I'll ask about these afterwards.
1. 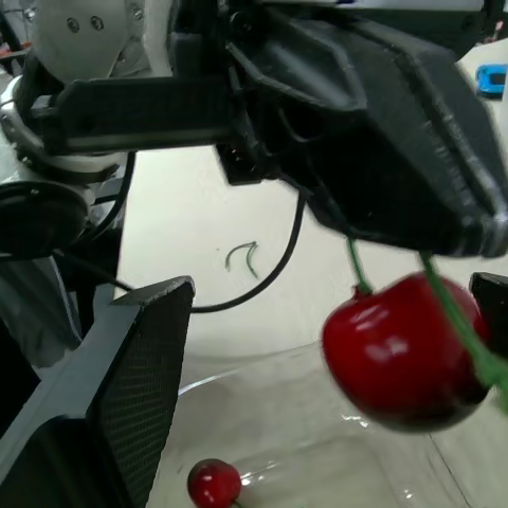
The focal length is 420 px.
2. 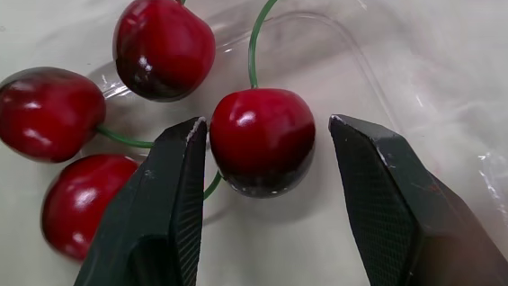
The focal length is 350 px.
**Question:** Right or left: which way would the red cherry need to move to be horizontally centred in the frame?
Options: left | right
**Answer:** right

